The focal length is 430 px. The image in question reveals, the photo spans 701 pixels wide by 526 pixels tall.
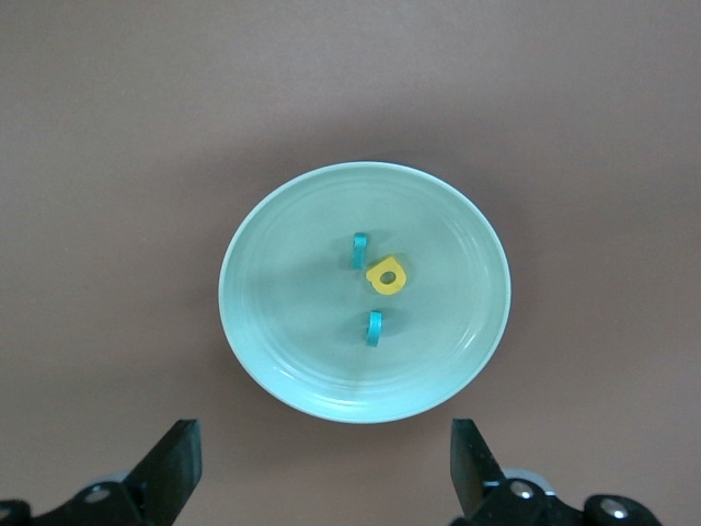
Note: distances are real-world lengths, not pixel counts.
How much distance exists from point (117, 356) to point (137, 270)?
7.8 centimetres

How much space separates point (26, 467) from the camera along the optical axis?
0.366 metres

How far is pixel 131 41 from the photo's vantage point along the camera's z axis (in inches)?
9.77

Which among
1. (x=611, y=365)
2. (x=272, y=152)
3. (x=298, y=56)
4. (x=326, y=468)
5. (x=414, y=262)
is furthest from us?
(x=326, y=468)

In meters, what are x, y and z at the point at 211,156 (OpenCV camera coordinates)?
(-0.092, -0.072, 0.274)

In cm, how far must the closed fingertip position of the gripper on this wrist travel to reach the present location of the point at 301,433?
21.4

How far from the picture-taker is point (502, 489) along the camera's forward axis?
10.5 cm

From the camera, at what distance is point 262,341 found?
30.9 cm

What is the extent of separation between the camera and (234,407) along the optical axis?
13.71 inches

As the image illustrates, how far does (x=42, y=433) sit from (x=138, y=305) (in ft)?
0.516

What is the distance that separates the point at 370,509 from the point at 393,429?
0.319 feet

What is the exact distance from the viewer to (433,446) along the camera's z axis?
36.9 centimetres

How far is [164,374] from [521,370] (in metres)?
0.286

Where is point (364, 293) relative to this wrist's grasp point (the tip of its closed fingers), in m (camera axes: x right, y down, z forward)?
(0.018, -0.044, 0.143)

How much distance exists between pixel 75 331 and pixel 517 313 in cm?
33.6

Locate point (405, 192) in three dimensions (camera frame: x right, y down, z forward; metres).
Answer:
(0.034, -0.049, 0.275)

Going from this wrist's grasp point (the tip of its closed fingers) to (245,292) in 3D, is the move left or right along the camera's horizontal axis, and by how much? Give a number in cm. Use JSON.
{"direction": "left", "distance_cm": 6.5}

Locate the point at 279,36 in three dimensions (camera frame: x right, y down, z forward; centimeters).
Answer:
(-4.4, -13.7, 24.9)

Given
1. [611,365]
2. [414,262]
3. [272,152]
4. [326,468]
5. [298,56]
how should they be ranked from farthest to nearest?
[326,468], [611,365], [414,262], [272,152], [298,56]

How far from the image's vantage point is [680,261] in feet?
1.016

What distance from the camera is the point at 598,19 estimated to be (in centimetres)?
25.0

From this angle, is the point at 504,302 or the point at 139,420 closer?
the point at 504,302

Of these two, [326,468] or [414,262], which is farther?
[326,468]

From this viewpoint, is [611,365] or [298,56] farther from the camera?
[611,365]

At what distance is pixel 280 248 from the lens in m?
0.292

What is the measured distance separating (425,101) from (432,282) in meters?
0.121

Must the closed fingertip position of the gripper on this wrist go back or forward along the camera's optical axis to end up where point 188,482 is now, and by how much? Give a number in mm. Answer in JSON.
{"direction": "back", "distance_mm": 25}
